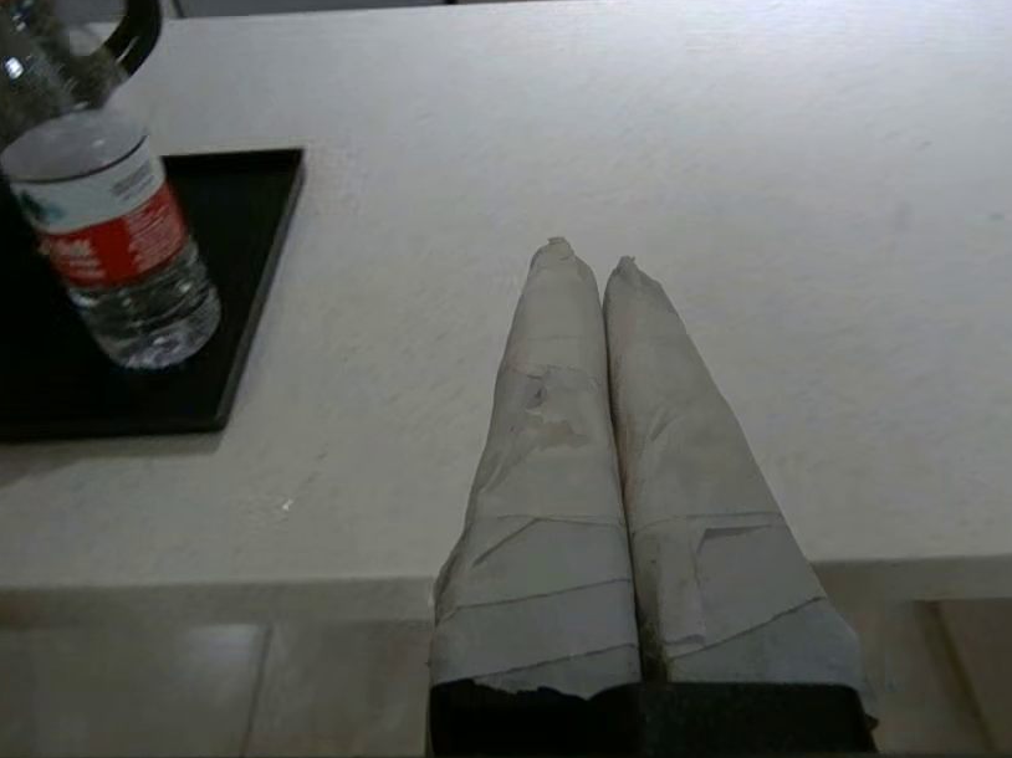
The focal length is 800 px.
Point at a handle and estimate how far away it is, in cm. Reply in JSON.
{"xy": [132, 37], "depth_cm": 43.7}
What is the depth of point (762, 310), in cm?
40.8
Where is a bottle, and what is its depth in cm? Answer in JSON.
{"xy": [60, 124], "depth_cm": 31.5}
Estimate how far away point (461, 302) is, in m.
0.416
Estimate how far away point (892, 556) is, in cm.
32.1
